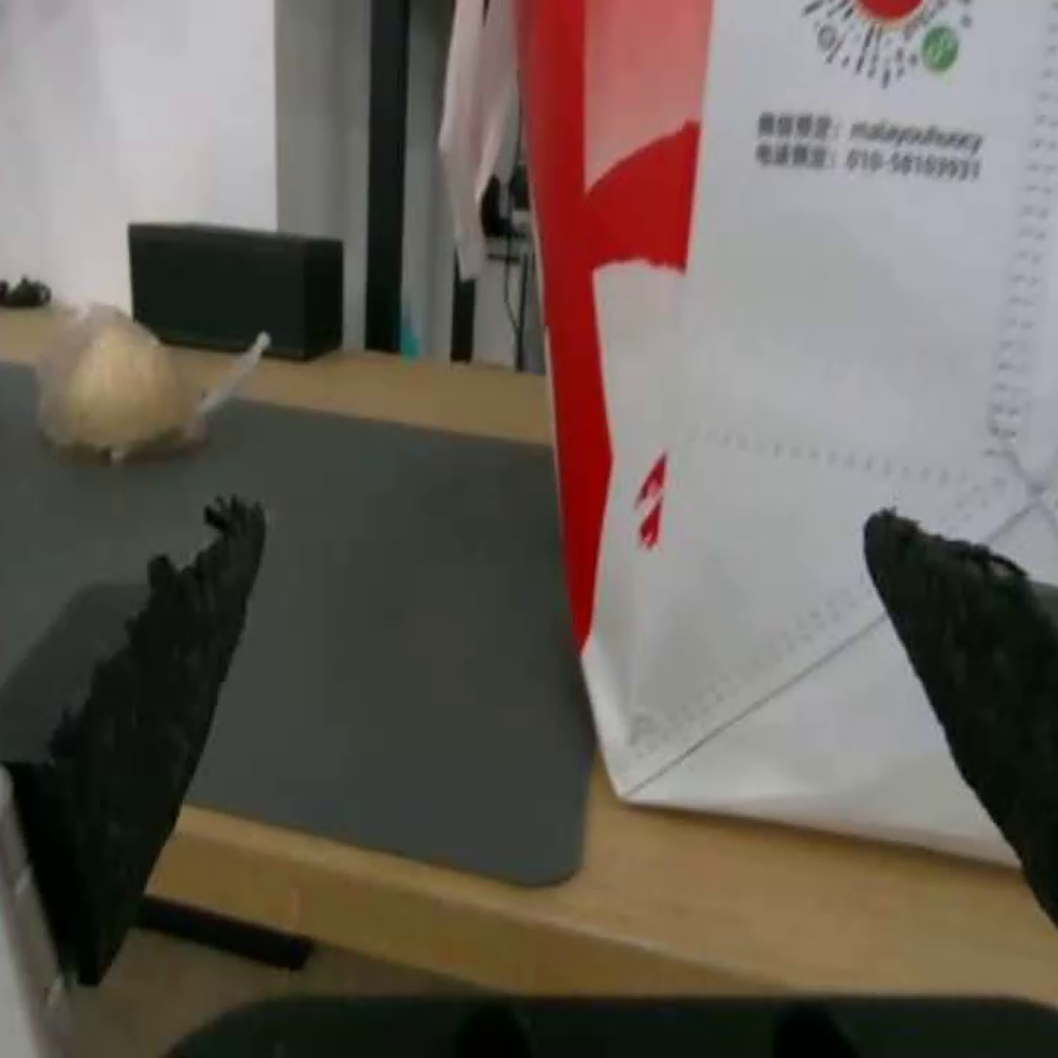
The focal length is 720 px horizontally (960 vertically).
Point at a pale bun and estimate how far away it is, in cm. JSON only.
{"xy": [115, 384], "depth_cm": 46.5}
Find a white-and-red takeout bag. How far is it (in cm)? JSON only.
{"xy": [870, 384], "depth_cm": 19.7}
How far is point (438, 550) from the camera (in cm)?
38.7
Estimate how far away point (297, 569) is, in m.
0.357
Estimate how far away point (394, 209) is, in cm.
97.4
